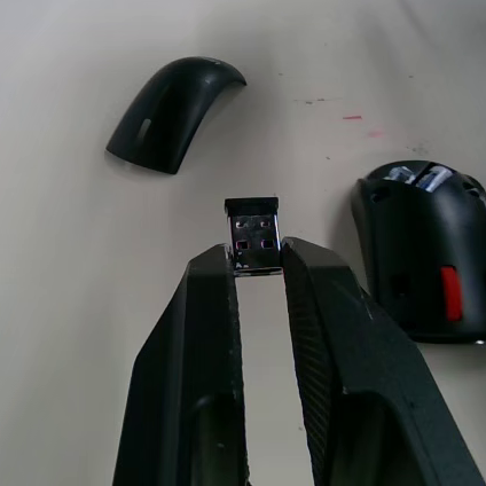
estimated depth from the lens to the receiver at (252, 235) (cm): 11
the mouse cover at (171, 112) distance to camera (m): 0.29
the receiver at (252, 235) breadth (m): 0.01
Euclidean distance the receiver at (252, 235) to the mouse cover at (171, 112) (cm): 19
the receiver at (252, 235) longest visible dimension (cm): 2
